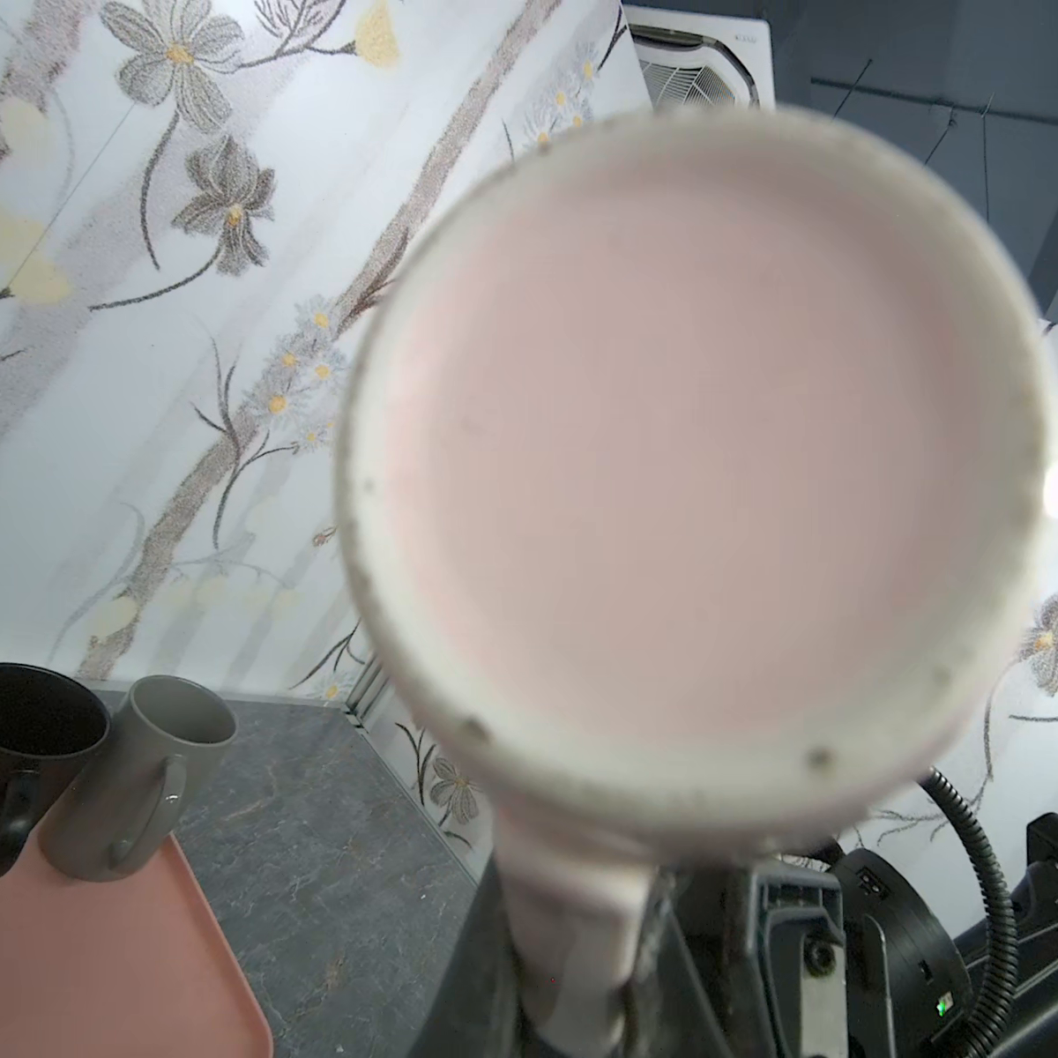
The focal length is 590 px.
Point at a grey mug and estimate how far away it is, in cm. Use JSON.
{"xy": [109, 824], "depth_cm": 41.2}
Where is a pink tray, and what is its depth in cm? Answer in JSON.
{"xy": [39, 964], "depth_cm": 35.7}
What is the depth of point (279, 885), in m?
0.525
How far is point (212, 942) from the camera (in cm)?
43.2
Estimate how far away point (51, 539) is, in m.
0.547
